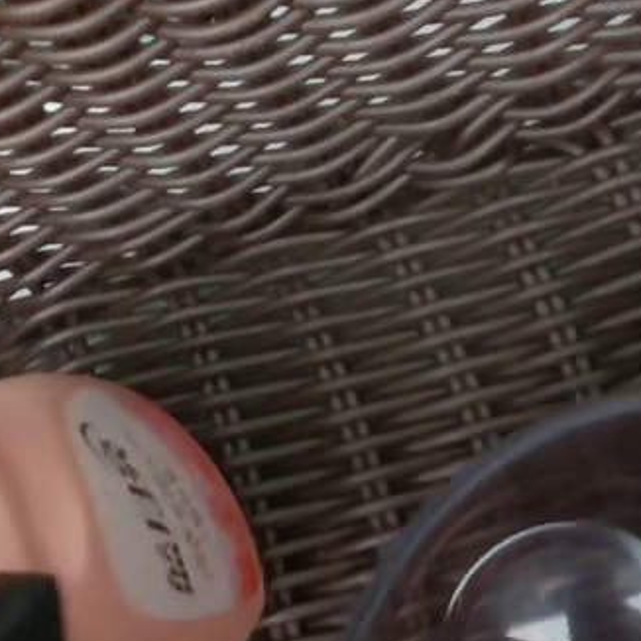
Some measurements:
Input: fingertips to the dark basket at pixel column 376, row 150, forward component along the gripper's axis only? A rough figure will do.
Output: Around 11cm to go.
